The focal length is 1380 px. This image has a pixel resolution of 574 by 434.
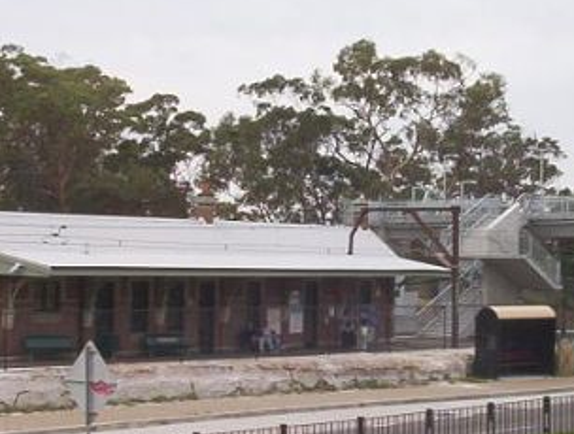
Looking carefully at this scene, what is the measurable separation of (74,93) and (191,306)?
29.5 metres

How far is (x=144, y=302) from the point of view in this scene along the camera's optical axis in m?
45.4

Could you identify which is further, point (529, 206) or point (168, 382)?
point (529, 206)

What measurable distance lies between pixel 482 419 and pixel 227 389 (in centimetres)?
867

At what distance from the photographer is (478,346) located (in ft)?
144

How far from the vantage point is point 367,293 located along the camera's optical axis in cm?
5371

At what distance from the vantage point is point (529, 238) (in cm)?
6735

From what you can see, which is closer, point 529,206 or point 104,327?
point 104,327

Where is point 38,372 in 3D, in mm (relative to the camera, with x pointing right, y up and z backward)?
(-5885, -3703, -33057)

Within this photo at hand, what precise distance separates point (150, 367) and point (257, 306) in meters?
13.6

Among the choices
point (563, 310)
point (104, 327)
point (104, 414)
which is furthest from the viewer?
point (563, 310)

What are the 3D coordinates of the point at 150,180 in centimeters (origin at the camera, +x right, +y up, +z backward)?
(-745, 200, -7590)

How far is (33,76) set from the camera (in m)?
73.2

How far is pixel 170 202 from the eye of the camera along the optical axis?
8041 centimetres

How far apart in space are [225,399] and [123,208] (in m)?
42.4

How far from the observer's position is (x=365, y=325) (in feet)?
174

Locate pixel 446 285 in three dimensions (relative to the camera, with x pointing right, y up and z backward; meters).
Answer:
(7.76, -3.35, -66.83)

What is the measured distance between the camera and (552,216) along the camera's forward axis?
68.9m

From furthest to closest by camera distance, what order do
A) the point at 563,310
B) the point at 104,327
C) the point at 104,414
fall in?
the point at 563,310, the point at 104,327, the point at 104,414

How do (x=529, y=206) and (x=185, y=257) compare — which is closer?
(x=185, y=257)

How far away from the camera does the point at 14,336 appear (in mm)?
41402

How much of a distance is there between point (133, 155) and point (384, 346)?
1298 inches

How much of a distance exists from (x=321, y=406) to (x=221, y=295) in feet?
42.8
